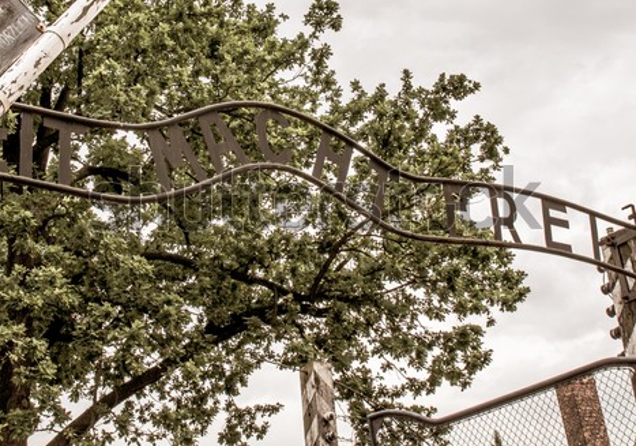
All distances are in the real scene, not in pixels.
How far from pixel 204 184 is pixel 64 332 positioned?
23.5 feet

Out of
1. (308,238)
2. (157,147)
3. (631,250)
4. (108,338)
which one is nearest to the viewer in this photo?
(157,147)

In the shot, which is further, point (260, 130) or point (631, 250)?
point (631, 250)

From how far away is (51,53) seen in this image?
16.7 feet

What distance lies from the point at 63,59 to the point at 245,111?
128 inches

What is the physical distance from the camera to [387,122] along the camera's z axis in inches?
527

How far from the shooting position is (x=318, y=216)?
44.1 feet

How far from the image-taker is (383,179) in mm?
7314

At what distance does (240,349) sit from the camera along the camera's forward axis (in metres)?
14.4

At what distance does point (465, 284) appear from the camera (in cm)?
1364

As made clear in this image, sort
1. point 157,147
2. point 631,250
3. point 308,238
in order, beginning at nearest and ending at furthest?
point 157,147 < point 631,250 < point 308,238

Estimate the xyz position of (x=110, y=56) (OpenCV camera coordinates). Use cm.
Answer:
(-340, -273, 1238)

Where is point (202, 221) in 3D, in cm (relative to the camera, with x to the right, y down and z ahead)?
(-204, -2, 1334)

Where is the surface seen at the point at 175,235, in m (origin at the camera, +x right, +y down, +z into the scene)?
(-2.52, 0.22, 13.32)

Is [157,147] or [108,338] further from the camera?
[108,338]

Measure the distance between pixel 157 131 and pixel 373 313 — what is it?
855 cm

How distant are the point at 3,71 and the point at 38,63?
24cm

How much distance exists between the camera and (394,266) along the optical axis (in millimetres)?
13612

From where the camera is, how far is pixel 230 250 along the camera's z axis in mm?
12860

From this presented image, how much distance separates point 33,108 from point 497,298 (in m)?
10.00

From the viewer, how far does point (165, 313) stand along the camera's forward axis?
11.8 metres

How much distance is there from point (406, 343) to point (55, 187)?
950 cm

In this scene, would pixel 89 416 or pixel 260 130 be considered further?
pixel 89 416
